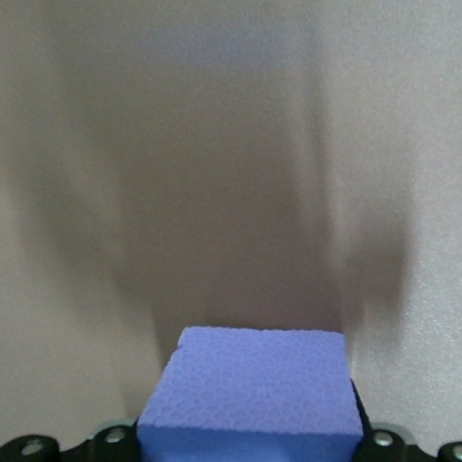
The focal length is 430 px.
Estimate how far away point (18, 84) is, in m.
0.15
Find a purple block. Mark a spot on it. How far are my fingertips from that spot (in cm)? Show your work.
Where the fingertips would meet: at (260, 412), depth ~ 16.4 cm
Purple block: at (251, 420), depth ~ 11.4 cm
Forward = object depth - fingertip depth = 11.4 - 16.4 = -5.0 cm
Right of the fingertips ~ 0.1 cm
Down from the fingertips ~ -1.7 cm
Straight-line distance = sqrt(forward**2 + right**2 + down**2) = sqrt((-5.0)**2 + 0.1**2 + (-1.7)**2) = 5.3 cm
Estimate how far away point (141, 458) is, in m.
0.11
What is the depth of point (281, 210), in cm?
15.1
